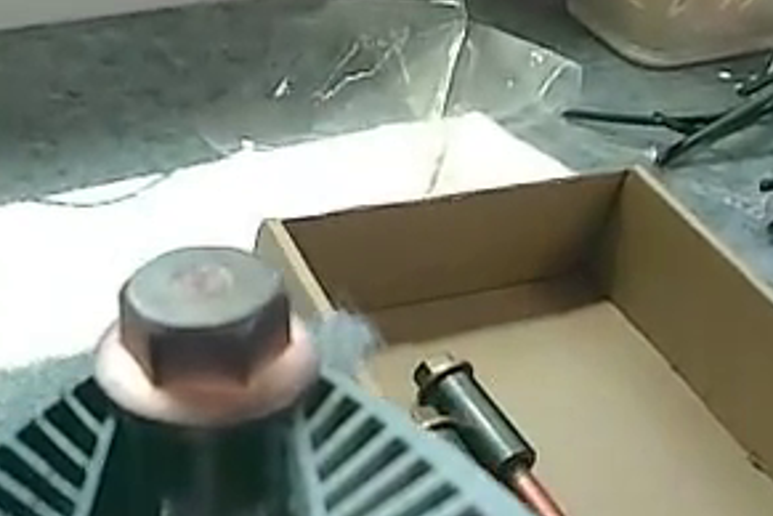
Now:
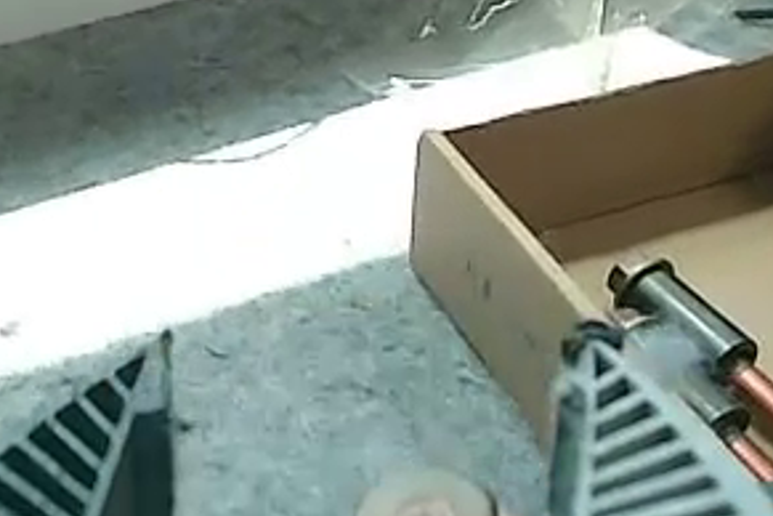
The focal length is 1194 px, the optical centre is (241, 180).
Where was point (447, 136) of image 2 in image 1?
[285, 225]
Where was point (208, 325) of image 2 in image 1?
[39, 375]
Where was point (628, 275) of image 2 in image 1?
[432, 373]
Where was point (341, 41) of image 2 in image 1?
[200, 89]
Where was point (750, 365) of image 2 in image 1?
[527, 472]
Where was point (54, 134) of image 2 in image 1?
out of view
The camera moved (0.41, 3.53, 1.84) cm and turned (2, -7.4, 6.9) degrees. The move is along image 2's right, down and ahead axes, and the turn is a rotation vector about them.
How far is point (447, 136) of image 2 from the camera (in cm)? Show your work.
Match in image 1: (285, 225)
Lens distortion: small
Without the rotation = (285, 225) rotated by (-2, 7.4, -6.9) degrees = (449, 253)
Disparity in y = 253 - 136 = 117 px
Pixels from centre = 253 - 180 = 73 px
Depth = (focal length · move down - pixels from centre · move ahead) / disparity = (1194 · 3.53 - 73 · 1.84) / 117 = (4214.82 - 134.32) / 117 = 4080.5 / 117 = 34.9 cm
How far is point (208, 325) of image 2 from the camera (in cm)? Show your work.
Match in image 1: (39, 375)
Lens distortion: small
Without the rotation = (39, 375) rotated by (-2, 7.4, -6.9) degrees = (221, 429)
Disparity in y = 429 - 325 = 104 px
Pixels from centre = 429 - 180 = 249 px
Depth = (focal length · move down - pixels from centre · move ahead) / disparity = (1194 · 3.53 - 249 · 1.84) / 104 = (4214.82 - 458.16) / 104 = 3756.66 / 104 = 36.1 cm
